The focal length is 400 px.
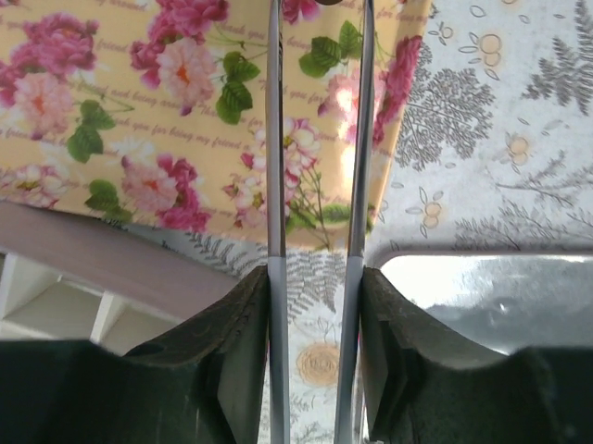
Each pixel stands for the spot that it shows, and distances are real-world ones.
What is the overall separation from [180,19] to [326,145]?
0.323 ft

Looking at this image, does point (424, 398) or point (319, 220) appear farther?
point (319, 220)

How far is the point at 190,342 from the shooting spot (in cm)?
7.8

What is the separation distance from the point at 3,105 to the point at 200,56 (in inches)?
4.44

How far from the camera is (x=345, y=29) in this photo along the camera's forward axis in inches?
8.04

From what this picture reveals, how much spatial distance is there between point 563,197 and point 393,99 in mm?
127

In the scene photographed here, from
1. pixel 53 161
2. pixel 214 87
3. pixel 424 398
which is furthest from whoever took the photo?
pixel 53 161

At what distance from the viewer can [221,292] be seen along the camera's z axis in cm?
24.1

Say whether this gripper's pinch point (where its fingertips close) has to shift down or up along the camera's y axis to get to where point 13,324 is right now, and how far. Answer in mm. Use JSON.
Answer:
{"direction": "down", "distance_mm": 33}

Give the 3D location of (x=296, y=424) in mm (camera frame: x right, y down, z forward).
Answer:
(0, 157, 306)

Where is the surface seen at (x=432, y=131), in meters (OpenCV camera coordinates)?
(0.078, -0.052, 0.224)

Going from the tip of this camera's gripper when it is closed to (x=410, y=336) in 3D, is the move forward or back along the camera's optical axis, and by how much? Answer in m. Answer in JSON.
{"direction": "back", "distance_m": 0.069}

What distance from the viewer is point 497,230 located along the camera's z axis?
243 mm

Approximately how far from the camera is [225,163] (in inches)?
9.15

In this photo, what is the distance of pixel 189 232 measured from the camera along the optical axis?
9.97 inches

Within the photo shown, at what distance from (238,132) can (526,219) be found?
18.4 cm

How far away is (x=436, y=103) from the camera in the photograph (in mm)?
219

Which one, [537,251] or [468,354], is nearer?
[468,354]

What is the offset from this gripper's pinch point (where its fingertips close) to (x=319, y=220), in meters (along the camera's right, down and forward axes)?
(0.006, -0.021, 0.094)

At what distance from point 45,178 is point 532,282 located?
0.310 m

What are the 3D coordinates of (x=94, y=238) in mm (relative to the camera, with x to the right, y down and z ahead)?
(-115, 9, 235)

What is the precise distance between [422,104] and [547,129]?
76 mm

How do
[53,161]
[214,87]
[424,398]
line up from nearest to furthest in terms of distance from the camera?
[424,398] < [214,87] < [53,161]

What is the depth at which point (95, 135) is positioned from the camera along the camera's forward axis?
230 mm

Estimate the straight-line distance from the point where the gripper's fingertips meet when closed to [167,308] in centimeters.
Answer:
10.0

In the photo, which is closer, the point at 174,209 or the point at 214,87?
the point at 214,87

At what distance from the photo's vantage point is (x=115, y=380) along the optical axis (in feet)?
0.137
